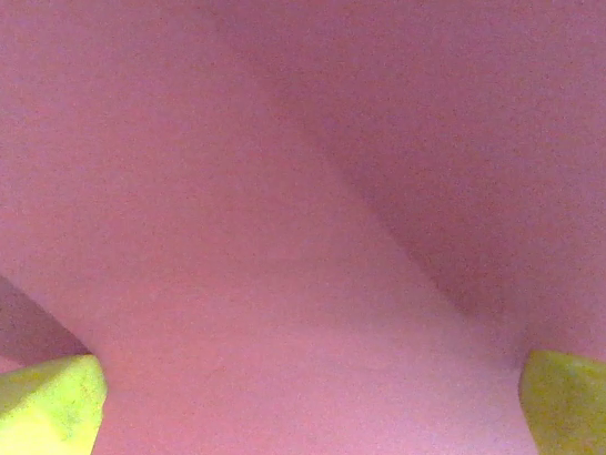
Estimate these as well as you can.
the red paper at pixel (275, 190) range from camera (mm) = 79
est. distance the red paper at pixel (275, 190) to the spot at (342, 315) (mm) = 31
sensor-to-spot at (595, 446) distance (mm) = 72
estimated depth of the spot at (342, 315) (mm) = 91
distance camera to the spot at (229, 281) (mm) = 87
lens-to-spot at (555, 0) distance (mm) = 68
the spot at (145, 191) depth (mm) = 78
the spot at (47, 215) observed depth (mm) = 80
